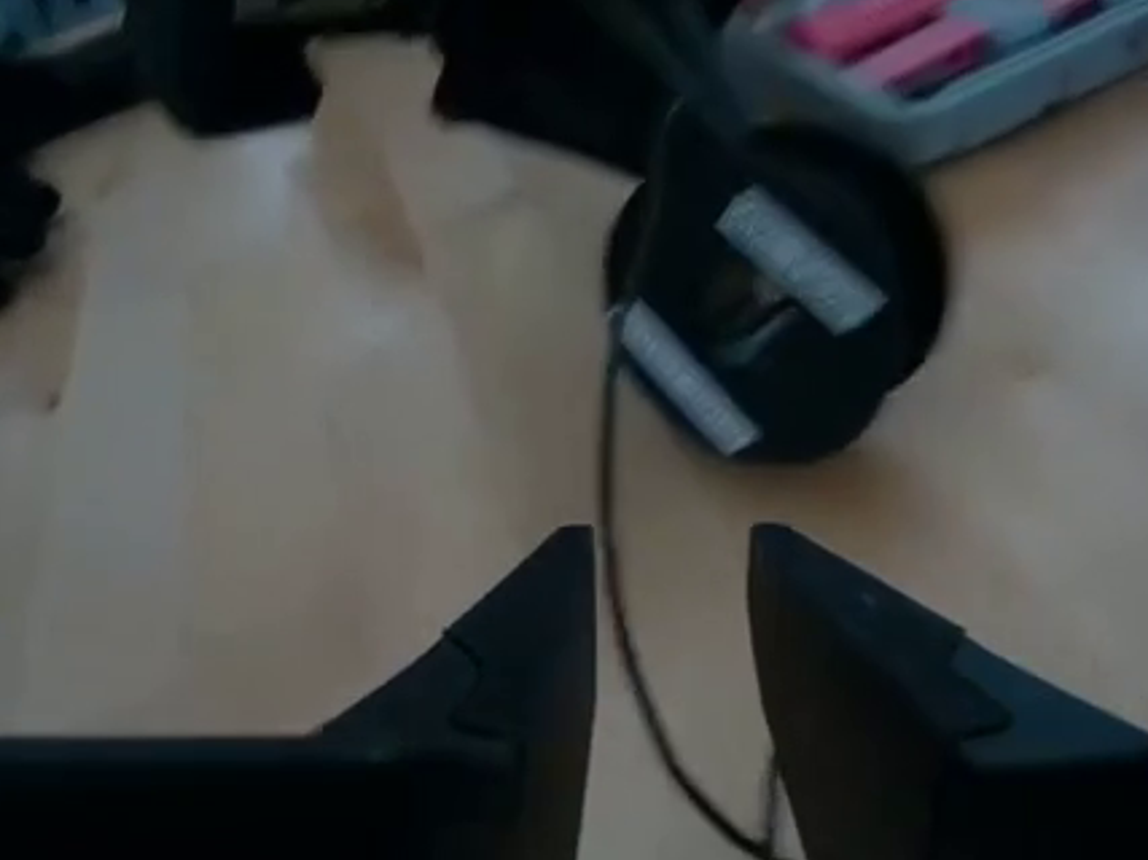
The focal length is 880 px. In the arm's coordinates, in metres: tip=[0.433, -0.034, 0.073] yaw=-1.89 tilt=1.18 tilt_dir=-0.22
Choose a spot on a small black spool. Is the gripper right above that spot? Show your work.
Small black spool: at (799, 364)
Spot straight below the gripper: (740, 800)
Error right in the picture ≈ 0.026 m
Error up in the picture ≈ 0.067 m
Picture right, in the arm's axes = (cos(yaw), sin(yaw)) = (cos(-1.89), sin(-1.89)) = (-0.314, -0.949)
Picture up, in the arm's axes = (-sin(yaw), cos(yaw)) = (0.949, -0.314)
Move = error right * picture right + error up * picture up = 0.026 * (-0.314, -0.949) + 0.067 * (0.949, -0.314) = (0.055, -0.046) m
New position = tip + move = (0.433, -0.034) + (0.055, -0.046) = (0.488, -0.080) m
Distance to move = sqrt(0.055^2 + (-0.046)^2) = 0.072 m
Lined up (within 0.02 m)? 0.072 >= 0.02, so no
